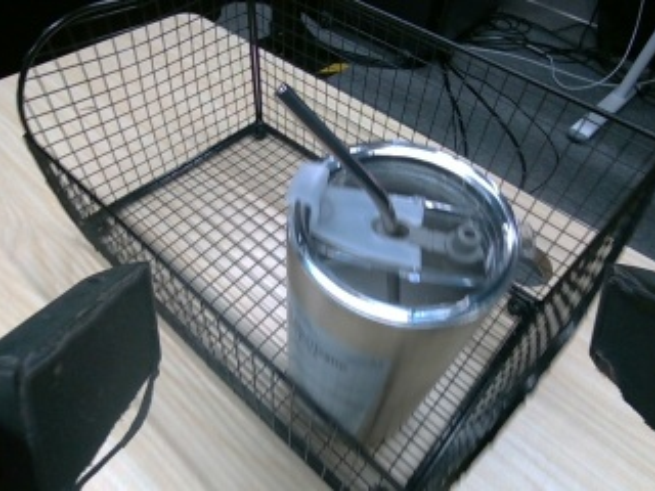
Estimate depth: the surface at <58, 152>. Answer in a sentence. It's roughly 42.6 centimetres from the lens.
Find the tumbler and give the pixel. <391, 307>
